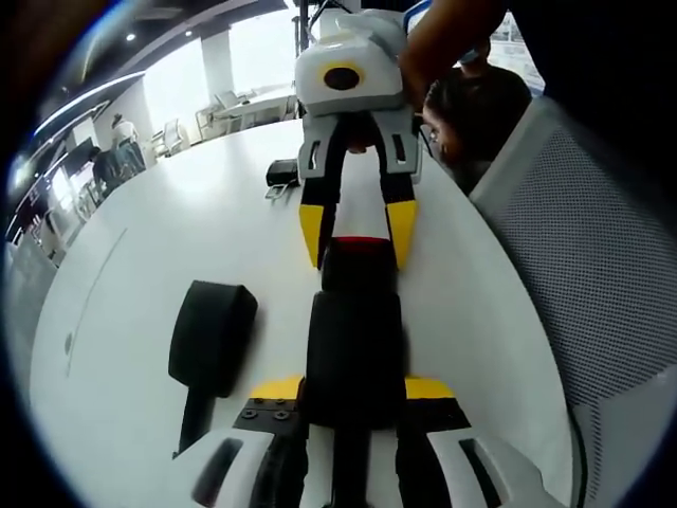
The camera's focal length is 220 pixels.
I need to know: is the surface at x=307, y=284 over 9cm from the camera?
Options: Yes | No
Yes
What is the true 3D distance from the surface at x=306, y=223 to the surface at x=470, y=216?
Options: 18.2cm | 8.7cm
18.2cm
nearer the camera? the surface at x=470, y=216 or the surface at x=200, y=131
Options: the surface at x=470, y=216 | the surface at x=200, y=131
the surface at x=470, y=216
